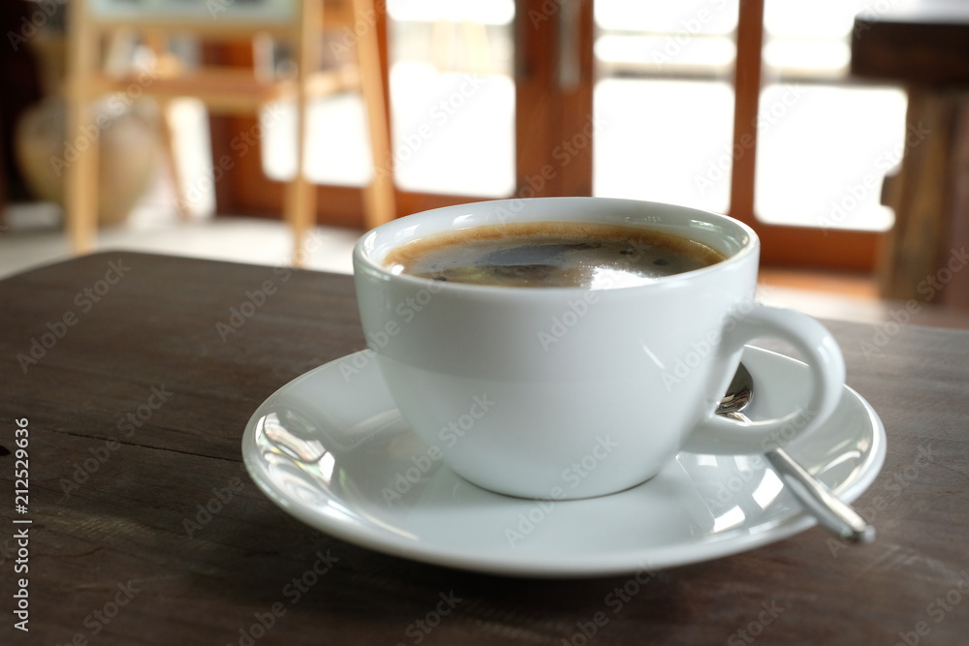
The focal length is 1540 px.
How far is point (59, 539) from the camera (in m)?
0.369
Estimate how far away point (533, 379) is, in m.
0.352
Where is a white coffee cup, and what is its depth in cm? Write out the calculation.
Pixel: (578, 356)
Endpoints: (369, 345), (842, 368)
Size in the image = √((842 − 369)² + (368 − 345)²) = 474 px
Actual size ≈ 11.1 cm
Distance = focal length × actual size ÷ size in the image = 1540 × 11.1 ÷ 474 = 36.1 cm
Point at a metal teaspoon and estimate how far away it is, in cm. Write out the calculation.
Pixel: (798, 474)
Endpoints: (729, 388), (859, 541)
Size in the image = √((859 − 729)² + (541 − 388)²) = 201 px
Actual size ≈ 4.4 cm
Distance = focal length × actual size ÷ size in the image = 1540 × 4.4 ÷ 201 = 33.7 cm
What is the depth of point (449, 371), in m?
0.359
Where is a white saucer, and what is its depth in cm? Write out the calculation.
Pixel: (489, 532)
Endpoints: (252, 474), (858, 493)
Size in the image = √((858 − 252)² + (493 − 474)²) = 606 px
Actual size ≈ 14.4 cm
Distance = focal length × actual size ÷ size in the image = 1540 × 14.4 ÷ 606 = 36.6 cm
